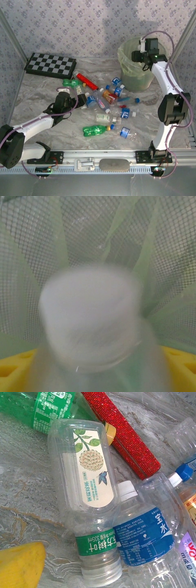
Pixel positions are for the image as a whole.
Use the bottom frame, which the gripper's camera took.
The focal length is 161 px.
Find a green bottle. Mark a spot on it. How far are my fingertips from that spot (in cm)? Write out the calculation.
Where the fingertips would meet: pixel (124, 550), depth ≈ 9.3 cm
Green bottle: pixel (38, 408), depth ≈ 15.7 cm
Ahead = object depth − fingertip depth = 15.7 − 9.3 = 6.4 cm
Right of the fingertips ≈ -8.4 cm
Down from the fingertips ≈ -11.6 cm
Total distance = √(ahead² + right² + down²) = √(6.4² + (-8.4)² + (-11.6)²) = 15.7 cm
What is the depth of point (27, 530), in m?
0.16
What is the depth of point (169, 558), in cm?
16.5
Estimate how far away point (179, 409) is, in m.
0.44
